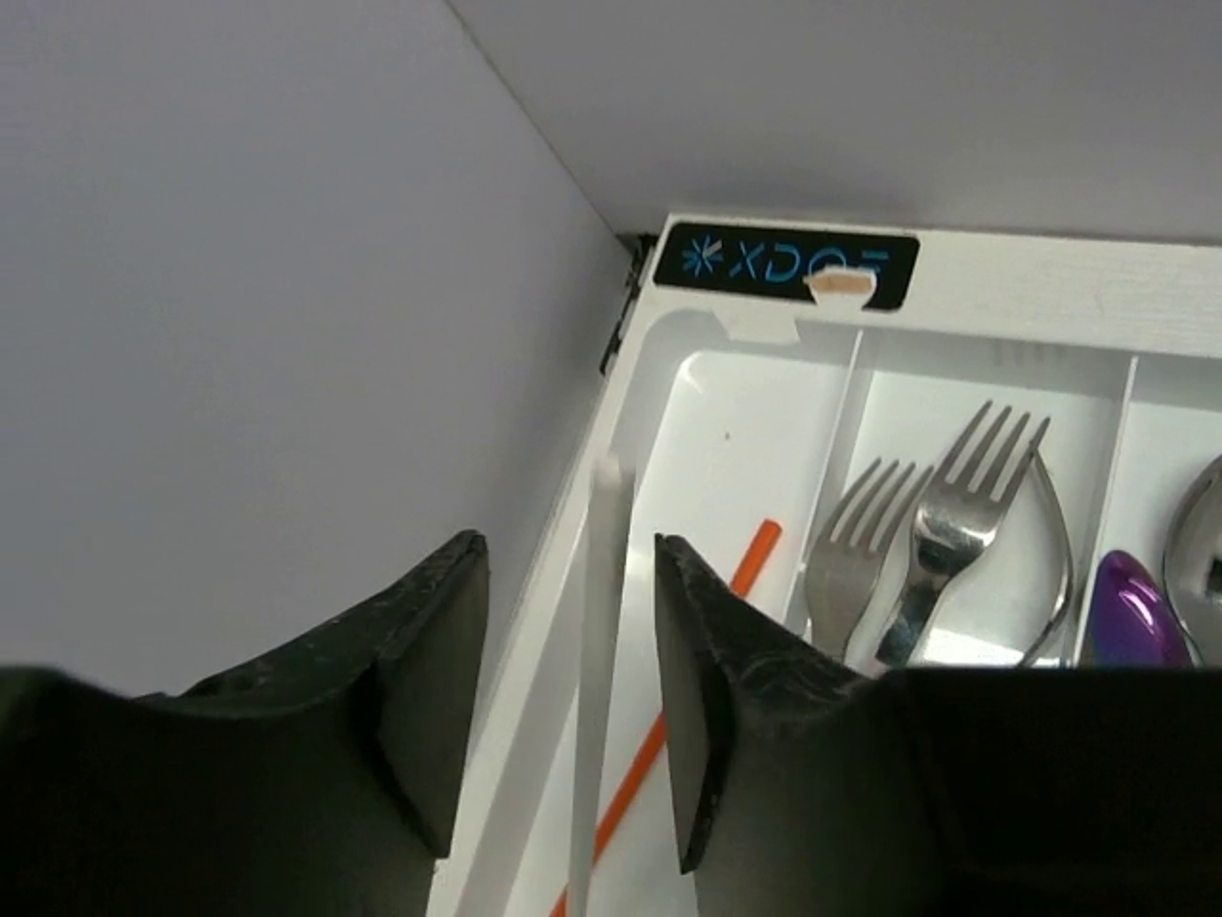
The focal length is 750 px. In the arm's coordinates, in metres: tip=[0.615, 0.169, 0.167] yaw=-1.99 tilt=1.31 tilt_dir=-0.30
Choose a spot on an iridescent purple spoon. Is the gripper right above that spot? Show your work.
Iridescent purple spoon: pixel (1131, 625)
Going straight down, the gripper lands at: (740, 652)
Error right in the image ≈ 0.117 m
Error up in the image ≈ -0.002 m
Image right, in the arm's axes = (cos(yaw), sin(yaw)) = (cos(-1.99), sin(-1.99)) = (-0.407, -0.913)
Image up, in the arm's axes = (-sin(yaw), cos(yaw)) = (0.913, -0.407)
Move = error right * image right + error up * image up = 0.117 * (-0.407, -0.913) + (-0.002) * (0.913, -0.407) = (-0.049, -0.106) m
Goal = tip + move = (0.615, 0.169) + (-0.049, -0.106) = (0.566, 0.063) m
Length of the move = sqrt((-0.049)^2 + (-0.106)^2) = 0.117 m
Lined up (within 0.02 m)? 0.117 >= 0.02, so no
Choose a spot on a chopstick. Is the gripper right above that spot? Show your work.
Chopstick: pixel (766, 539)
Going straight down, the gripper lands at: (740, 652)
Error right in the image ≈ 0.012 m
Error up in the image ≈ 0.040 m
Image right, in the arm's axes = (cos(yaw), sin(yaw)) = (cos(-1.99), sin(-1.99)) = (-0.407, -0.913)
Image up, in the arm's axes = (-sin(yaw), cos(yaw)) = (0.913, -0.407)
Move = error right * image right + error up * image up = 0.012 * (-0.407, -0.913) + 0.040 * (0.913, -0.407) = (0.032, -0.027) m
Goal = tip + move = (0.615, 0.169) + (0.032, -0.027) = (0.647, 0.142) m
Length of the move = sqrt(0.032^2 + (-0.027)^2) = 0.042 m
Lined up (within 0.02 m)? 0.042 >= 0.02, so no
